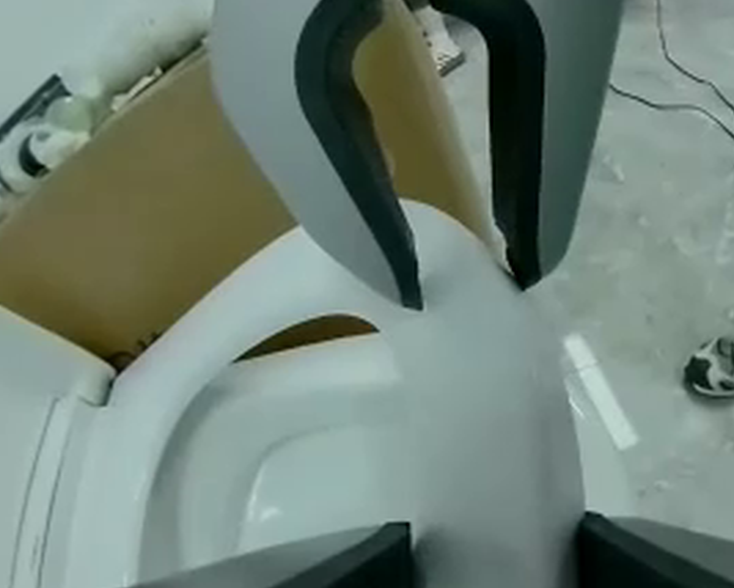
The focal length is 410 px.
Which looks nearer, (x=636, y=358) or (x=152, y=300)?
(x=152, y=300)

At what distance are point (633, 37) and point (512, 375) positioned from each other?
1982 mm

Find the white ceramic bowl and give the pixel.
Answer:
[224, 482]

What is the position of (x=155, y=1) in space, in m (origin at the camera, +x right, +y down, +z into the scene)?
(-0.333, -0.425, 0.550)

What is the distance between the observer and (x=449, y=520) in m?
0.091

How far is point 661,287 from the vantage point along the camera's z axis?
2.191ft

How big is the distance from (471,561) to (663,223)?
3.080ft

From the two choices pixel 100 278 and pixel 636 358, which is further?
pixel 636 358

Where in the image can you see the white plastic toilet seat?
(149, 402)

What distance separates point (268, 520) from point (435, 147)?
422 millimetres

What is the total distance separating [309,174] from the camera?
10.4cm

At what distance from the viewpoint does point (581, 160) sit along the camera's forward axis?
0.318ft

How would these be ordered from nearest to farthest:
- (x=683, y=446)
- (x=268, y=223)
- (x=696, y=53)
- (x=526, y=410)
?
1. (x=526, y=410)
2. (x=268, y=223)
3. (x=683, y=446)
4. (x=696, y=53)

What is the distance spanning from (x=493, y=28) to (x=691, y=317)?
2.490ft

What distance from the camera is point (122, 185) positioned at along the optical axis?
358 millimetres

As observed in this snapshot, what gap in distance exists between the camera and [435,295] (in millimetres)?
125

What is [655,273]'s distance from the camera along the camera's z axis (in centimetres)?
69.0

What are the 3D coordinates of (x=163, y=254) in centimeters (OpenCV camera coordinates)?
(-19.9, -3.9, 40.8)

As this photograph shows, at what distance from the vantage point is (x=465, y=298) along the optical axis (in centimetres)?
12.0
